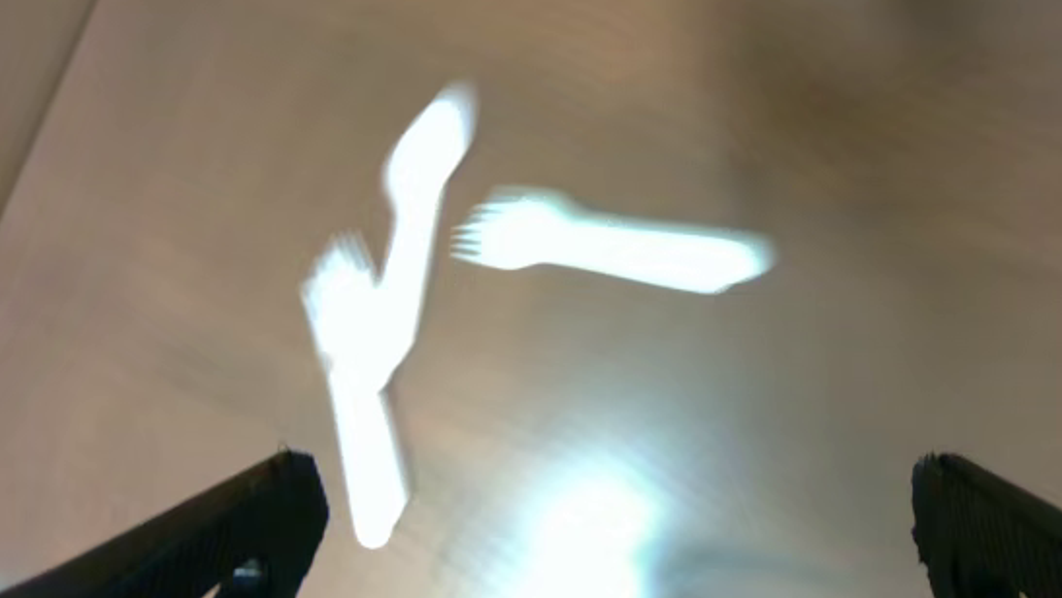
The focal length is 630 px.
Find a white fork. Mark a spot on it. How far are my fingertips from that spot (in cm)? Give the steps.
Where the fingertips would meet: pixel (603, 490), depth ≈ 9.5 cm
White fork: pixel (531, 228), depth ≈ 35.1 cm
Ahead = object depth − fingertip depth = 35.1 − 9.5 = 25.6 cm
Right of the fingertips ≈ -4.3 cm
Down from the fingertips ≈ -5.5 cm
Total distance = √(ahead² + right² + down²) = √(25.6² + (-4.3)² + (-5.5)²) = 26.5 cm
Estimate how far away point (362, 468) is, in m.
0.364
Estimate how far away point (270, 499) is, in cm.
8.2
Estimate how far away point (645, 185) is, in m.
0.340
